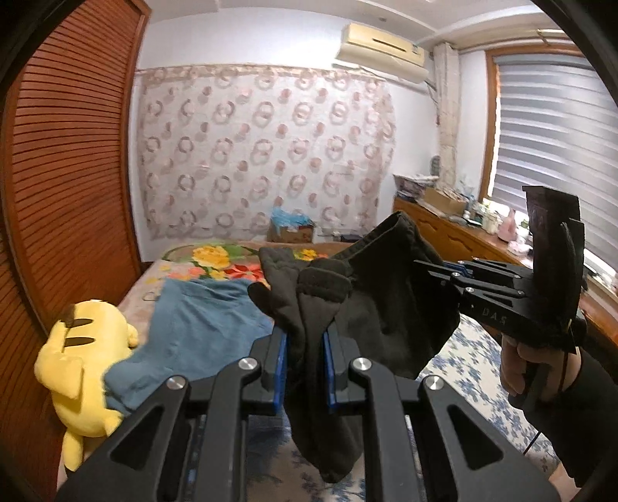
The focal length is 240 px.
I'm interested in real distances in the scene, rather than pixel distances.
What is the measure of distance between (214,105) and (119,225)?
1283mm

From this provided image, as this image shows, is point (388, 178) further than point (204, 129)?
Yes

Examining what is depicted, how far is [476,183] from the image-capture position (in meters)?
1.598

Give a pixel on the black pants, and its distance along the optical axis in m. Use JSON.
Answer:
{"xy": [386, 301], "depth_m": 0.199}

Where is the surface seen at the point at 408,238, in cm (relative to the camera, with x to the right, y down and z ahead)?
(9.1, -1.6, 20.0)

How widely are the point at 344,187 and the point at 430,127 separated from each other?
1190 millimetres

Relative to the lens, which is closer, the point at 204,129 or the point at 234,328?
the point at 234,328

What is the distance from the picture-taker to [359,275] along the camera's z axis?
0.681 feet

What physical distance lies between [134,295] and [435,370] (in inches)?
41.74

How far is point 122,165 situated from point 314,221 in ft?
5.402

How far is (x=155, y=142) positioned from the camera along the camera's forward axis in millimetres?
1518

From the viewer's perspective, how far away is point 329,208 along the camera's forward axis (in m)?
2.123

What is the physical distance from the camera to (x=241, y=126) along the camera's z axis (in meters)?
1.666

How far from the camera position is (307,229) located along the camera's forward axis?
6.341 ft

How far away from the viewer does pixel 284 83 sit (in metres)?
1.572

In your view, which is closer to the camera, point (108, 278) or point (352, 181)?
point (108, 278)

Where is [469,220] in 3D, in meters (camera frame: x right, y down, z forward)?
(1.265, -0.278, 1.514)

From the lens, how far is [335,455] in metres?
0.083
